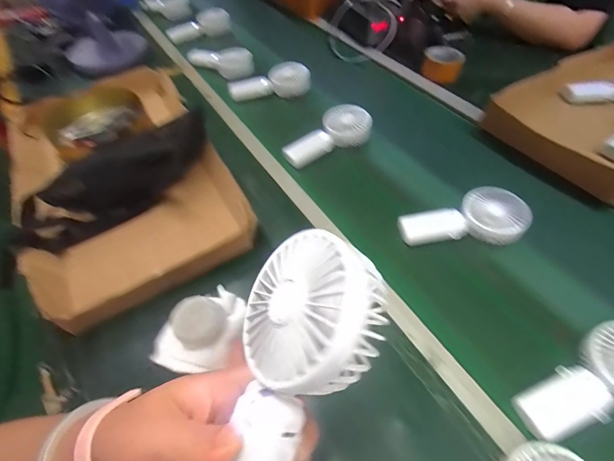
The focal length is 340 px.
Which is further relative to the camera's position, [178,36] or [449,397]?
[178,36]

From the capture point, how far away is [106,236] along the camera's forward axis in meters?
0.538

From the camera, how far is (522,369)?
0.450 m

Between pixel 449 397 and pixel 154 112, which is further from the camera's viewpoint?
pixel 154 112

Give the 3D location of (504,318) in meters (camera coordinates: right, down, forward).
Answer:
(0.281, 0.125, 0.483)

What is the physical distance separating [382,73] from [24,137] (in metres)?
0.831

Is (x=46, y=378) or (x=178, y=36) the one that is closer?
(x=46, y=378)

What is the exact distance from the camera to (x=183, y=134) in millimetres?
571

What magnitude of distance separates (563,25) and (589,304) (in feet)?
2.379

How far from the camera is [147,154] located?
1.858 feet

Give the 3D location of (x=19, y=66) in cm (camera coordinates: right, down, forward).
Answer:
(-61.6, -35.0, 72.8)

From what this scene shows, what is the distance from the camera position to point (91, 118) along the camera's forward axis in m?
0.713

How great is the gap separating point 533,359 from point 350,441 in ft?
0.873

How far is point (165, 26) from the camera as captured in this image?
3.167ft

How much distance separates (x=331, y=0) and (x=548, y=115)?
73.6 cm

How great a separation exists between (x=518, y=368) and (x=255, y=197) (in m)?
0.484

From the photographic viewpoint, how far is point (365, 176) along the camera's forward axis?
0.852 meters

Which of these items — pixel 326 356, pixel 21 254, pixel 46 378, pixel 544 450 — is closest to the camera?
pixel 326 356

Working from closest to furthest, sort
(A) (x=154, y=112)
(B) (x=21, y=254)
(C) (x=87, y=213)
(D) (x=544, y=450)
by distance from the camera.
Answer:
(D) (x=544, y=450) < (B) (x=21, y=254) < (C) (x=87, y=213) < (A) (x=154, y=112)

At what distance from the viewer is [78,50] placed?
84.1 cm

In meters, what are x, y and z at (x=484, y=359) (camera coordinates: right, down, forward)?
(0.247, 0.181, 0.474)

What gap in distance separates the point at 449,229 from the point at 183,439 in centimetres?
45.1

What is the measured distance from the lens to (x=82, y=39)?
0.793 meters
